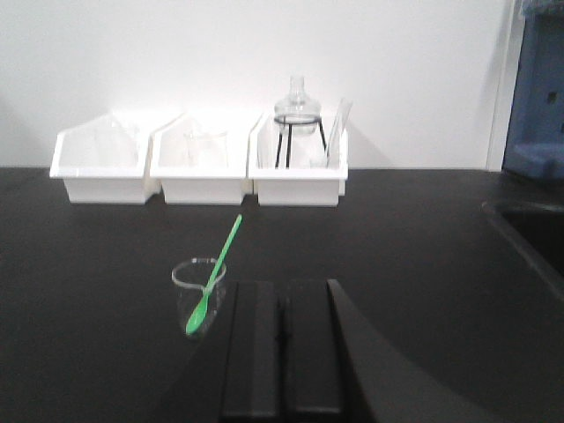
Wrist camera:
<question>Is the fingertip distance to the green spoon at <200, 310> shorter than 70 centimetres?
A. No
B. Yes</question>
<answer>B.</answer>
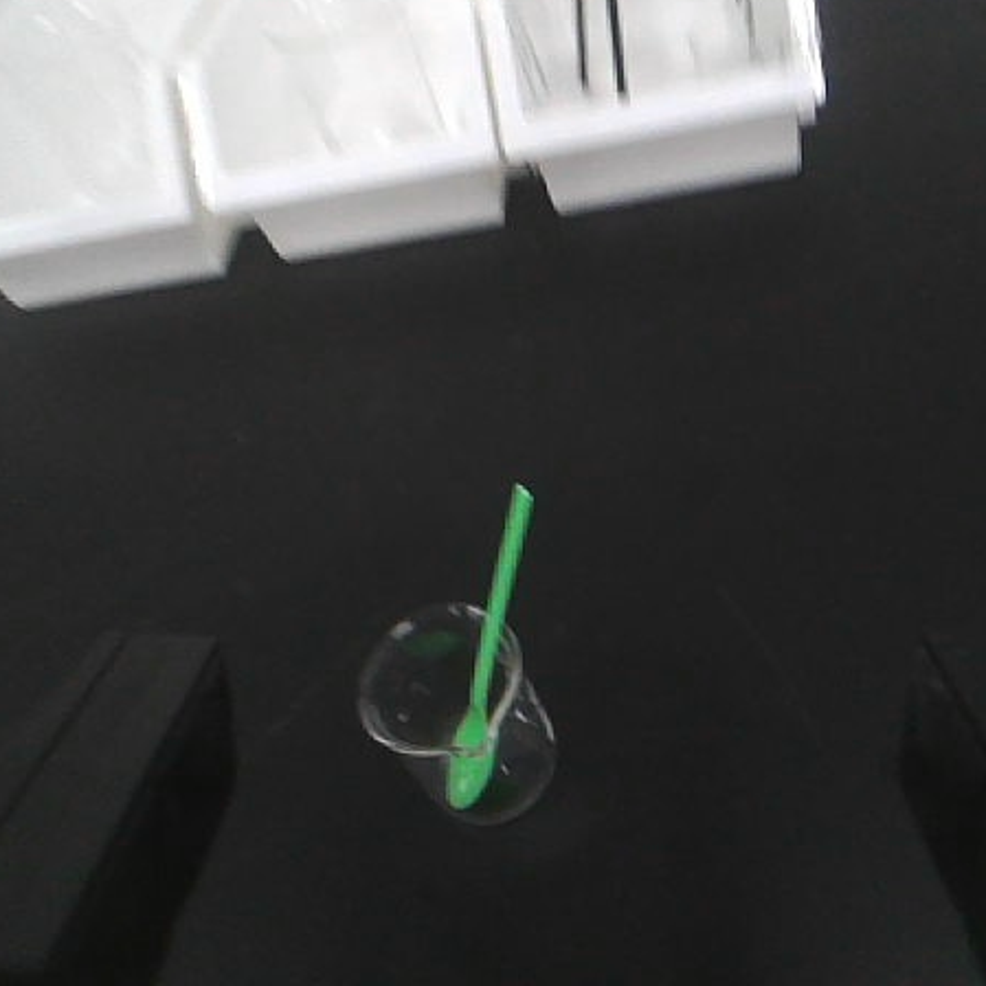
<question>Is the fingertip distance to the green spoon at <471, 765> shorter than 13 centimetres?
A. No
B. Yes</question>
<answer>A.</answer>
